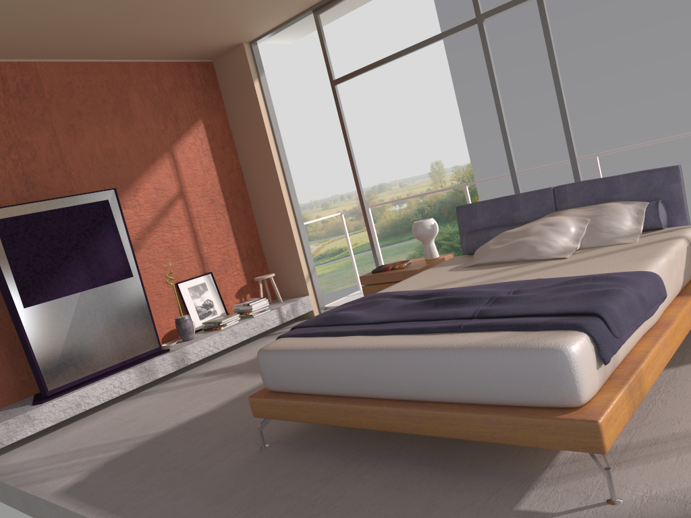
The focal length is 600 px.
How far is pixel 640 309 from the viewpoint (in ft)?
8.44

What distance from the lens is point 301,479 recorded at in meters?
2.88

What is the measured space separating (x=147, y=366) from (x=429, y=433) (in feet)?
11.4

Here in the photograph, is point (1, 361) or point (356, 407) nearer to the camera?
point (356, 407)

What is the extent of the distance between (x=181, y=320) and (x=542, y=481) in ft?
13.8

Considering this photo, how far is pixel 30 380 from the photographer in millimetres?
5131

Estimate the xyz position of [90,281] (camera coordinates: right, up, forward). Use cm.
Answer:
(-220, -19, 516)

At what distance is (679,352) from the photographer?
326 cm

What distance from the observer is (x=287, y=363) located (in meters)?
3.15

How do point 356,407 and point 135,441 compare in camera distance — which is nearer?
point 356,407

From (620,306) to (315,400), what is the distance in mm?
1496

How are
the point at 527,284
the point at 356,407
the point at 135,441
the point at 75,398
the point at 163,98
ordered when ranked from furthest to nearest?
the point at 163,98
the point at 75,398
the point at 135,441
the point at 527,284
the point at 356,407

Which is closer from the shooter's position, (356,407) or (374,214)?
(356,407)

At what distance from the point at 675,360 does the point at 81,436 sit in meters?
4.06

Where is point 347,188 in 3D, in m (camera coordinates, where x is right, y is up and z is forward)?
(0.07, 2.81, 23.88)

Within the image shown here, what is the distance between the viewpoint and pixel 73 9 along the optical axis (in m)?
4.60

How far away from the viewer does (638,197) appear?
4.01 m

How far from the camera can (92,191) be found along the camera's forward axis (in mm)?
5713

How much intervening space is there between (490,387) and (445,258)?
2753mm

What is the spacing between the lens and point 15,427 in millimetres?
4483

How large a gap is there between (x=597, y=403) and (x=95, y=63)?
219 inches

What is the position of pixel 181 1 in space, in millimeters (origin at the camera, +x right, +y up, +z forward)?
(-1356, 2140, 4961)

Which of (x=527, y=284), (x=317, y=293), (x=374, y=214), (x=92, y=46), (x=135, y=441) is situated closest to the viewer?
(x=527, y=284)
